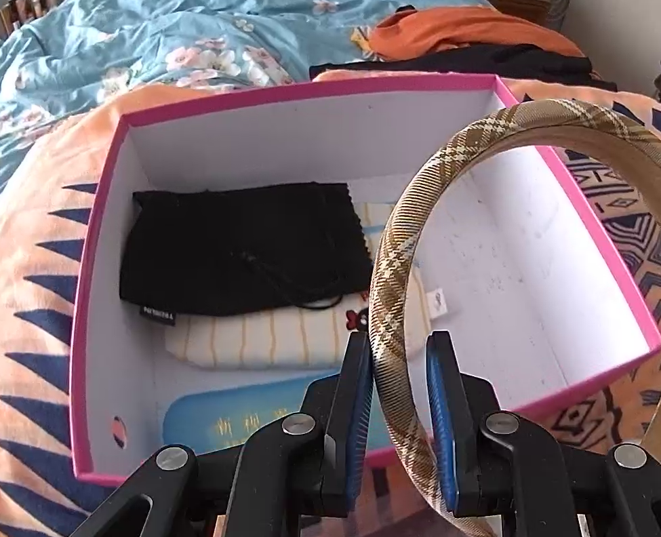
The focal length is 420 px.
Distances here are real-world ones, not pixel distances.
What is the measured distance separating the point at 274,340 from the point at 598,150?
21.8 centimetres

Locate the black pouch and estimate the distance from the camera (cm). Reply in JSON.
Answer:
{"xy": [245, 245], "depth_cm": 29.6}

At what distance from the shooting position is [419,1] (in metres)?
0.866

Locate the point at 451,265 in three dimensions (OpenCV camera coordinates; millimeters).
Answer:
(93, -2, 315)

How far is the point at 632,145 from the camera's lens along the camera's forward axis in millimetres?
107

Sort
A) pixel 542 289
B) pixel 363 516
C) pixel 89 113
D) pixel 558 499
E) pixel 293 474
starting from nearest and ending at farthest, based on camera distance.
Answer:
pixel 558 499 → pixel 293 474 → pixel 363 516 → pixel 542 289 → pixel 89 113

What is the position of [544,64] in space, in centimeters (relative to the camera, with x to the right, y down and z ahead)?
(35.6, -35.0, 58.5)

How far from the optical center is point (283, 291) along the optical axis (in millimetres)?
282

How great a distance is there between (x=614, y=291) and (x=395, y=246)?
17.3cm

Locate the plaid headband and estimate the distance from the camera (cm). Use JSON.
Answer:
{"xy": [544, 130], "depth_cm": 10.7}

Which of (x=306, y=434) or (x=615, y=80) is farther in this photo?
(x=615, y=80)

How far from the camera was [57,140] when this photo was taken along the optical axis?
0.443m

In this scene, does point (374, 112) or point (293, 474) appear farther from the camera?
point (374, 112)

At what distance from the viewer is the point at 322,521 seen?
0.222 meters

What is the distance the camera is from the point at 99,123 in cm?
43.2

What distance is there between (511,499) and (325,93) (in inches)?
10.83

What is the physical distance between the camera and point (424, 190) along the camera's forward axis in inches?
4.19

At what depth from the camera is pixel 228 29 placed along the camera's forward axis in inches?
28.78

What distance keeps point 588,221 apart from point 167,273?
10.66 inches

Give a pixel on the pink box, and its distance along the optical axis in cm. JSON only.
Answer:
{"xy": [618, 263], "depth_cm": 19.4}
